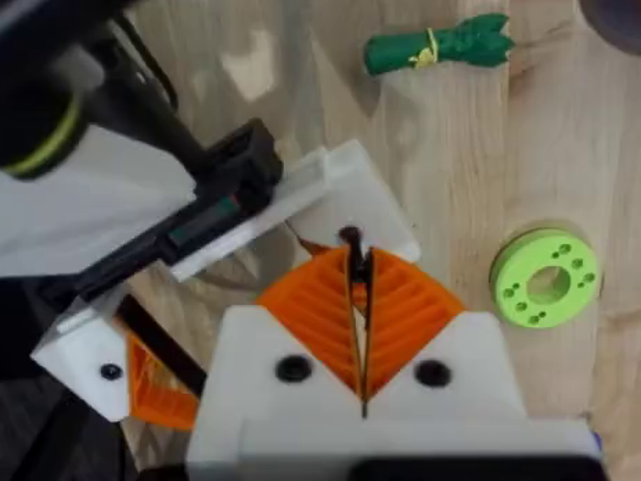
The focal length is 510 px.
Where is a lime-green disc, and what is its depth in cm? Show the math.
Location: (546, 272)
Opposite edges: (493, 300), (595, 255)
Apparent span = sqrt((595 - 493)**2 + (300 - 255)**2) = 111 px
Actual span ~ 8.9 cm
Distance = focal length * actual span / apparent span = 510 * 8.9 / 111 = 40.9 cm
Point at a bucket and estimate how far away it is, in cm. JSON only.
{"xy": [632, 20], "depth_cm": 30.6}
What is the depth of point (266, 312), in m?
0.160
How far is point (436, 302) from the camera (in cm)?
16.7
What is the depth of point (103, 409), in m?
0.243
